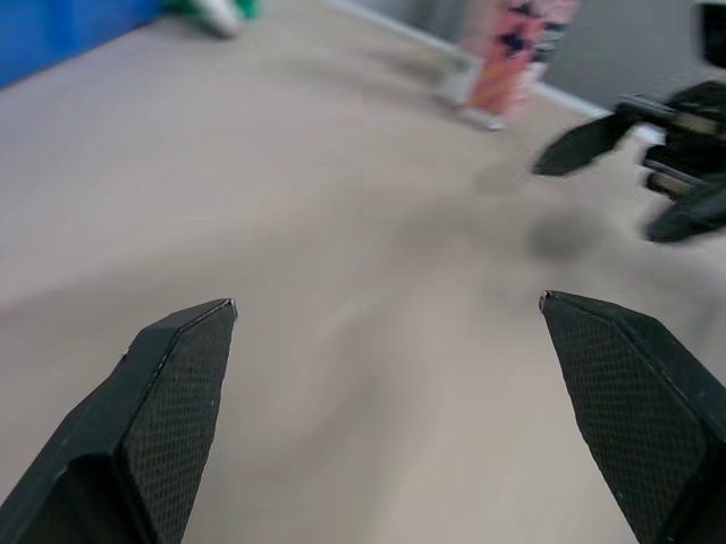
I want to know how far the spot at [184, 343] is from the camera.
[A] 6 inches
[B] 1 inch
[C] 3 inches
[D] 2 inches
C
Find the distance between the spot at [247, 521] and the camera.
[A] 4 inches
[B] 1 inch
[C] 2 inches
A
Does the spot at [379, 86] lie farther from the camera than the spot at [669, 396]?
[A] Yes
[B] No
A
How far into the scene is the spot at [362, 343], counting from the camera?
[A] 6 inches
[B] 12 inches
A
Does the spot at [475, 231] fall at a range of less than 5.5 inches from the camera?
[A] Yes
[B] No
B
